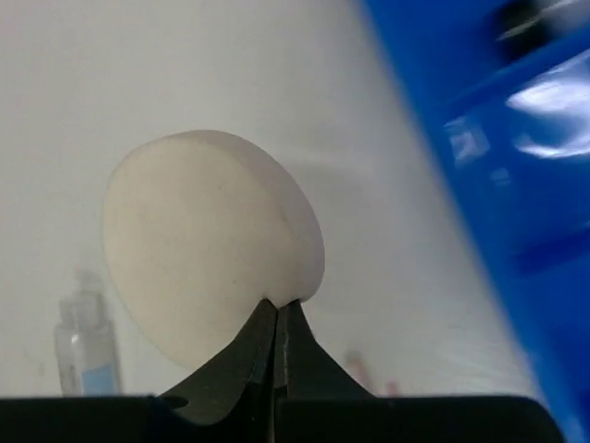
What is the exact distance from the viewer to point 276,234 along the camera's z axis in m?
0.15

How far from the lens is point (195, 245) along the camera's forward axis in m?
0.16

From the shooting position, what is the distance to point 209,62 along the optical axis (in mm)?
320

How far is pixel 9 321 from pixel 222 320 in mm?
381

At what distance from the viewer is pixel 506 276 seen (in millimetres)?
212

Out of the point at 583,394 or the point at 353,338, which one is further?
the point at 353,338

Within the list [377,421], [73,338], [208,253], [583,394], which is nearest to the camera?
[377,421]

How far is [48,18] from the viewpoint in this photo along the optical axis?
37.2 cm

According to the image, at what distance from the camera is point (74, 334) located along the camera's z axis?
16.12 inches

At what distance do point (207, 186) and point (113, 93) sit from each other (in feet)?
0.80

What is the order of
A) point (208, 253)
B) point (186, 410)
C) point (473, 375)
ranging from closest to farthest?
point (186, 410) < point (208, 253) < point (473, 375)

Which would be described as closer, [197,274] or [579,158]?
[197,274]

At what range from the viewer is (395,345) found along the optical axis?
292 millimetres

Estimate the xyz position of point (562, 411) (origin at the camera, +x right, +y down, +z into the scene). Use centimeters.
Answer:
(12.3, 8.8, 21.5)

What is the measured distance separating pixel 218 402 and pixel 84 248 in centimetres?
35.6

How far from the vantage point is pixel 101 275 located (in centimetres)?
38.7

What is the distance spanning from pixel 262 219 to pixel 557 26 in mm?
153

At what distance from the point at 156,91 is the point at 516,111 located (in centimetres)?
23.2

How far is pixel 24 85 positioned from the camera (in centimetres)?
39.2

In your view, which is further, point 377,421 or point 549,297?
point 549,297

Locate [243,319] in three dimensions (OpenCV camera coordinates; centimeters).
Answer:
(-1.7, 3.2, 15.6)

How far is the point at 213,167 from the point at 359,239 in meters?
0.16

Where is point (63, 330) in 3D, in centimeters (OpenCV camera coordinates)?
(-20.2, 9.5, 41.5)
